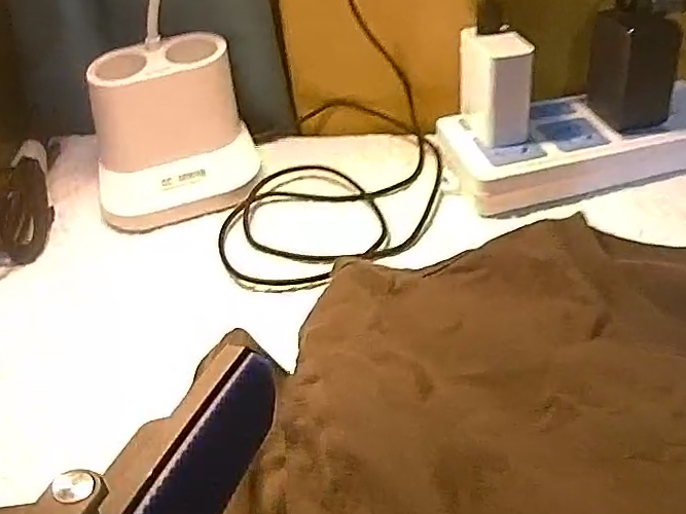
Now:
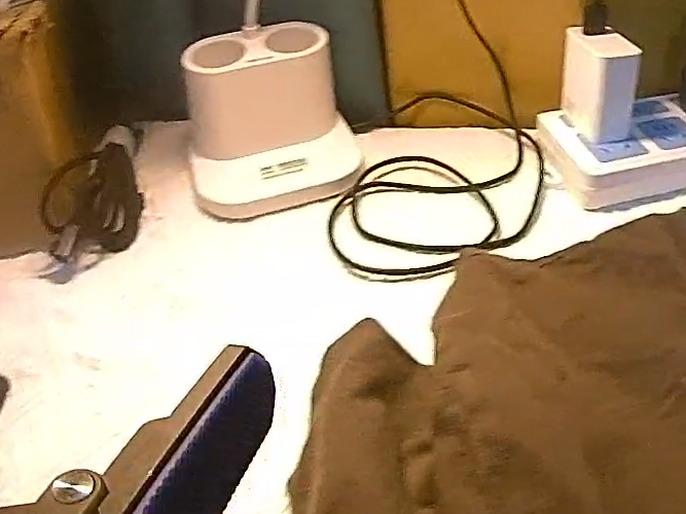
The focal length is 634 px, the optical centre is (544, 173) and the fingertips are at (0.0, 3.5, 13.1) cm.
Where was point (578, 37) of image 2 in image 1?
[471, 38]
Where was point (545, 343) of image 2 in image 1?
[410, 354]
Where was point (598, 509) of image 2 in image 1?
out of view
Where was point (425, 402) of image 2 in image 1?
[281, 414]
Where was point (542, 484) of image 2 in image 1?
[387, 502]
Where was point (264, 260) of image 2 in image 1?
[158, 271]
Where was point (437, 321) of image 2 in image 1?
[303, 331]
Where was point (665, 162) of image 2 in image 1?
[565, 165]
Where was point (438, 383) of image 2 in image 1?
[290, 395]
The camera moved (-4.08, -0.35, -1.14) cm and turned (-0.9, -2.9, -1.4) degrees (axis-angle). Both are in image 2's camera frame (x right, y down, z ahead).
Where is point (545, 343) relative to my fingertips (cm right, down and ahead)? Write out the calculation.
Match in image 1: (410, 354)
Lens distortion: small
With the camera's turn undone = (410, 354) rotated by (0.9, 2.9, 1.4) degrees = (440, 339)
Shift in x = 440 - 545 = -105 px
Pixels from centre = 440 - 544 = -104 px
Depth = (focal length * move right - pixels from centre * move ahead) / shift = (634 * (-4.08) - (-104) * (-1.14)) / (-105) = (-2586.72 - 118.56) / (-105) = -2705.28 / (-105) = 25.8 cm
Right of the camera ≈ 0.1 cm
Down from the camera ≈ 7.1 cm
From the fingertips = (right, down, depth) - fingertips = (0.1, 7.1, 25.8) - (0.0, 3.5, 13.1) = (0.1, 3.6, 12.7) cm
Would closing now pinch that exact spot? no
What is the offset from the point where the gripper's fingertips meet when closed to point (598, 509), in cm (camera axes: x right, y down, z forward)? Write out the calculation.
Match in image 1: out of view, so can't triangulate
Estimated depth ≈ 18.2 cm
Right of the camera ≈ 1.7 cm
Down from the camera ≈ 10.8 cm
From the fingertips = (right, down, depth) - fingertips = (1.7, 10.8, 18.2) - (0.0, 3.5, 13.1) = (1.7, 7.3, 5.1) cm
Would closing now pinch that exact spot? no
